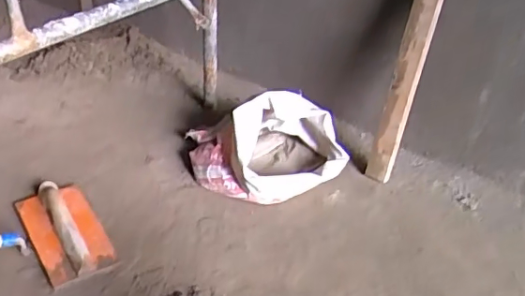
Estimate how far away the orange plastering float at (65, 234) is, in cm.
131.3
